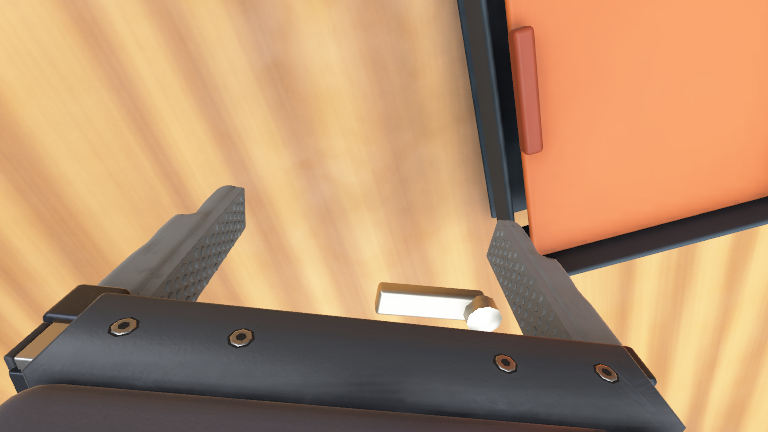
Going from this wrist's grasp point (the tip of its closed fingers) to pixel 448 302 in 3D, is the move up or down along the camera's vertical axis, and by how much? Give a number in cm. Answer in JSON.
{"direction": "down", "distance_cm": 3.6}

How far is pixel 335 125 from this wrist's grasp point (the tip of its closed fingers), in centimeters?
7.6

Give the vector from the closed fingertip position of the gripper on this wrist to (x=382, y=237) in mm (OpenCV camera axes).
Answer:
(5, 11, 82)

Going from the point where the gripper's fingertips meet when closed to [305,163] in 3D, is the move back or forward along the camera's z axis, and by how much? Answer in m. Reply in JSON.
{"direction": "forward", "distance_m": 0.055}

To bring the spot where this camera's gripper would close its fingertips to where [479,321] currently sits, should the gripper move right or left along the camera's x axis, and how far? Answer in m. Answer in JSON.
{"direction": "right", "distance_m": 0.047}

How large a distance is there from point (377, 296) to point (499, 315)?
54mm

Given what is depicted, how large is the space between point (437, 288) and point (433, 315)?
0.012 metres

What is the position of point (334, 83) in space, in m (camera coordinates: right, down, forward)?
(-0.027, -0.073, 0.200)

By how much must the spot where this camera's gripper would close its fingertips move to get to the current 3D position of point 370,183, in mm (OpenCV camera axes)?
(-3, -23, 64)

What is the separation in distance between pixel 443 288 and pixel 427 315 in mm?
14

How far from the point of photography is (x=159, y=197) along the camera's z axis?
0.222m

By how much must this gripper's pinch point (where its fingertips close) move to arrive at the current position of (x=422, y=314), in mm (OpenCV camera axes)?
(23, 41, 2)

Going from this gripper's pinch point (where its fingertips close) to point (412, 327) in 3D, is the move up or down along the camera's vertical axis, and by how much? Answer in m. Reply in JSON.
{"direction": "down", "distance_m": 0.020}

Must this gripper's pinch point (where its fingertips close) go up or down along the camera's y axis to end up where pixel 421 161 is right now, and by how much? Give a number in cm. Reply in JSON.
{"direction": "up", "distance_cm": 3.7}

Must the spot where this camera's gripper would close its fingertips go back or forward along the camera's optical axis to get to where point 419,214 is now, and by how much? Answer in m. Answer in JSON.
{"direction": "forward", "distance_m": 0.076}

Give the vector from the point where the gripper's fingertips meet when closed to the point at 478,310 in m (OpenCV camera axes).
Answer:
(0.047, 0.038, -0.005)

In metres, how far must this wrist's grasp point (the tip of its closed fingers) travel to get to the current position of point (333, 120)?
0.077

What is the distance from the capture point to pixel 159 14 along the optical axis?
180 millimetres

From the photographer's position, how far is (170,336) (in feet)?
0.215

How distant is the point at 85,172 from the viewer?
21.2cm
